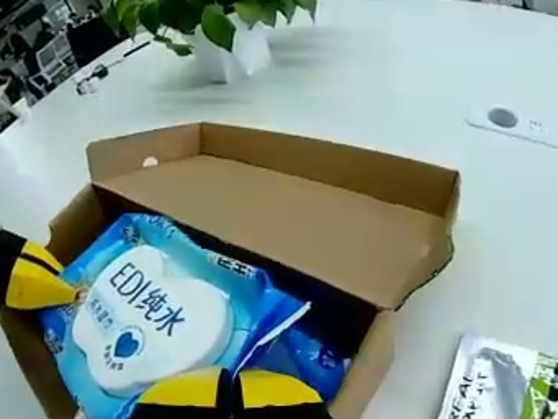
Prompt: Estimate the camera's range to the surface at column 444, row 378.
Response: 18.9 cm

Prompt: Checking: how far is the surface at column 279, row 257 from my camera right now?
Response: 18.5 cm

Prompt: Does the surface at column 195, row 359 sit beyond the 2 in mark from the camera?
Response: yep

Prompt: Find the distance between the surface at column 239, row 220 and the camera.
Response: 23.1 cm

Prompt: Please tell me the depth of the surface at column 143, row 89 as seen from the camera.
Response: 74.5 cm

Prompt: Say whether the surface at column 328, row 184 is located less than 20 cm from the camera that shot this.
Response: nope

